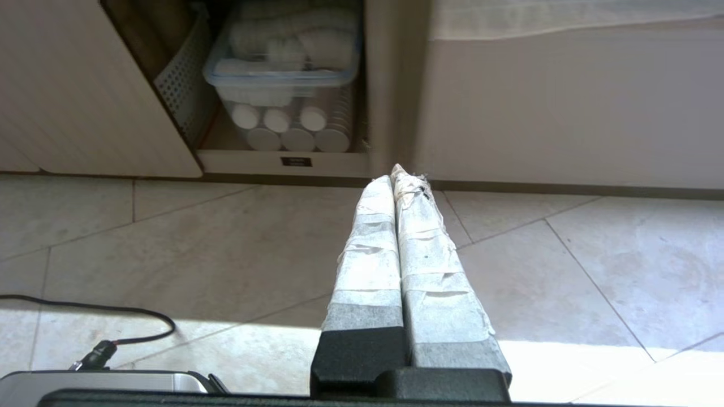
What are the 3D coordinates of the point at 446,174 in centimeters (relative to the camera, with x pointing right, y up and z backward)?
(19.5, 7.4, -85.2)

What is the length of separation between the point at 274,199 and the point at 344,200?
0.179 m

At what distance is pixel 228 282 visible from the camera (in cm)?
78.8

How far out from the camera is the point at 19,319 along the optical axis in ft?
2.459

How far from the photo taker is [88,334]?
73.0 centimetres

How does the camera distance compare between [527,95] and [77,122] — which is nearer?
[527,95]

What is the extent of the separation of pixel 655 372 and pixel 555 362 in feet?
0.574

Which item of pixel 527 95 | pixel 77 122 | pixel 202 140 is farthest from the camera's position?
pixel 202 140

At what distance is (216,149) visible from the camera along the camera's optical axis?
2.860 ft

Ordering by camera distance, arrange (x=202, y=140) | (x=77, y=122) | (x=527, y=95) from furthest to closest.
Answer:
(x=202, y=140) > (x=77, y=122) > (x=527, y=95)

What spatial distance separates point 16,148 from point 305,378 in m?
0.865

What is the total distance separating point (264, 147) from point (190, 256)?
30.4cm

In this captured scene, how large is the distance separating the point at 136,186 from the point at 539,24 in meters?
0.980

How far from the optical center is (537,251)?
814 millimetres

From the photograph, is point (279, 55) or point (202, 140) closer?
point (279, 55)

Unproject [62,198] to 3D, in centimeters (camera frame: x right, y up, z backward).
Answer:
(-78.4, 2.1, -93.2)

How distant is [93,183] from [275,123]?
557 millimetres

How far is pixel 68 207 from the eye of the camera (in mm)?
915

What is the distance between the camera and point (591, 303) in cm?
73.1

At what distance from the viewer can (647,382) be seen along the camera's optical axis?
0.642 m

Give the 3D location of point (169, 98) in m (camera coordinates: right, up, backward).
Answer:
(-0.418, 0.232, -0.775)

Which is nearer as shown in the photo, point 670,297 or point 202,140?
point 670,297

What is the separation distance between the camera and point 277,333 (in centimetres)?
72.2
